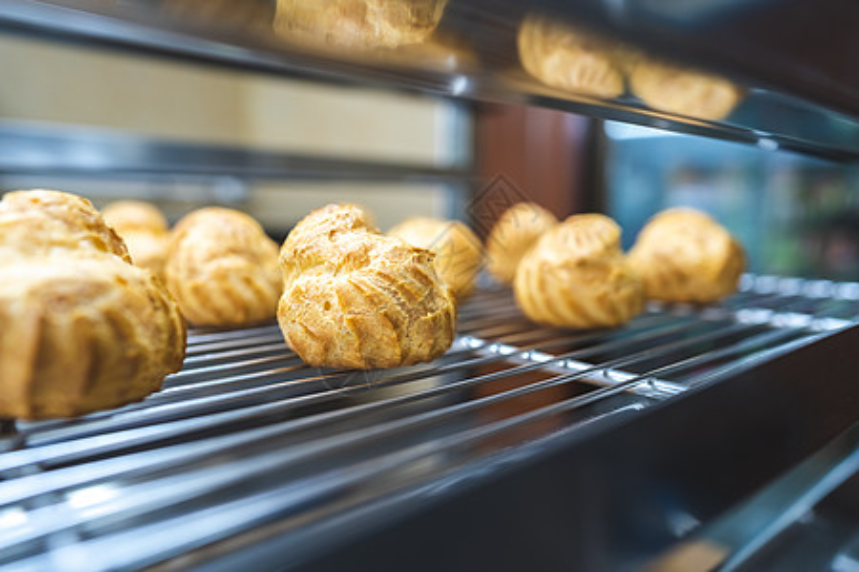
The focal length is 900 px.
how wide the baked bun seen at column 361, row 294 is? No need to be exact. Reply in plain English. -> To fit around the baked bun seen at column 361, row 294, the fingers should spread 3 inches.
For this image, determine the depth of the baked bun seen at column 361, row 294. No need to be exact. Reply in plain English. -> From where the picture was taken, the baked bun seen at column 361, row 294 is about 13 inches away.
